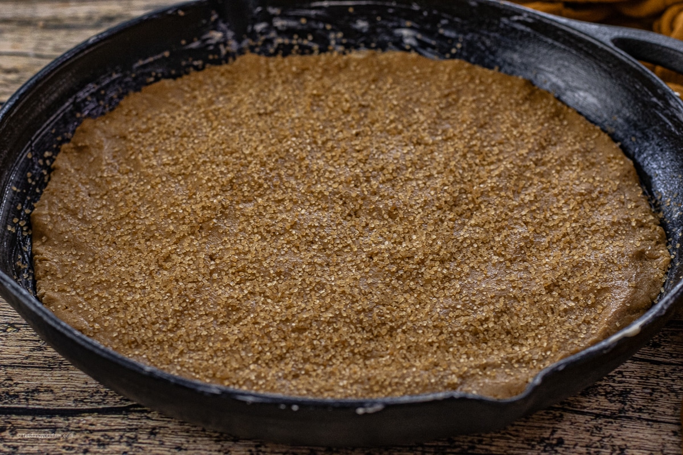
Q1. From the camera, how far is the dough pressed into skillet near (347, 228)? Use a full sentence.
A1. Relative to the camera, the dough pressed into skillet near (347, 228) sits at a depth of 37.8 cm.

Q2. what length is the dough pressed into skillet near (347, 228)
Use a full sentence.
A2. At full length, the dough pressed into skillet near (347, 228) measures close to 24.0 cm.

